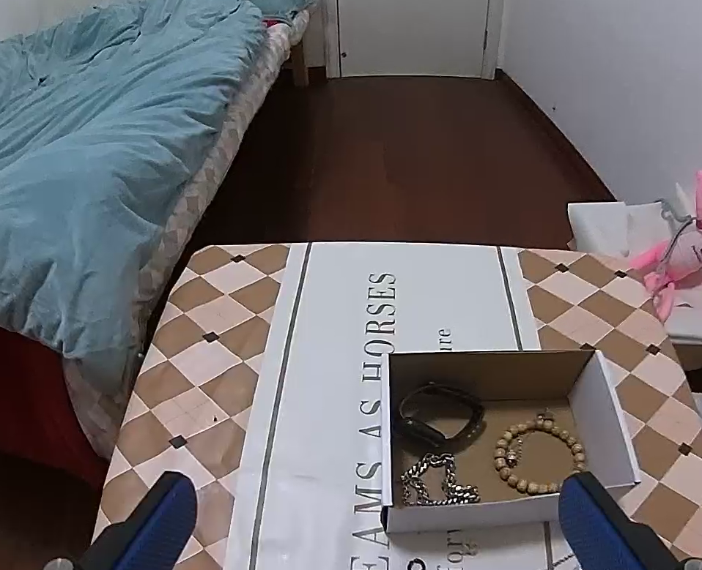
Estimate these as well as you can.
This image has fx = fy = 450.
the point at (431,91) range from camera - 85 inches
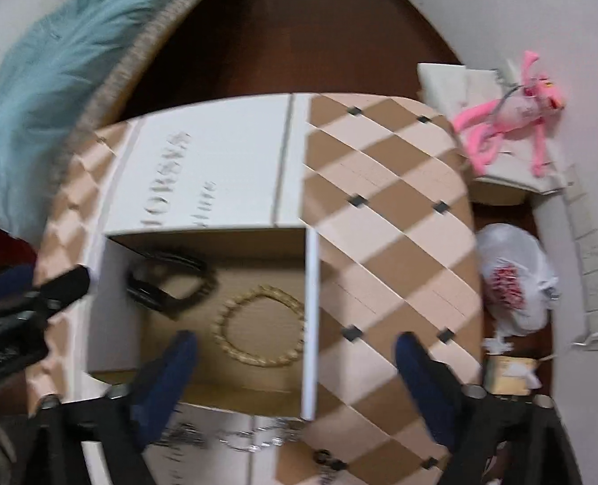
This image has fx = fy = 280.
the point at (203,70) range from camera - 42 inches
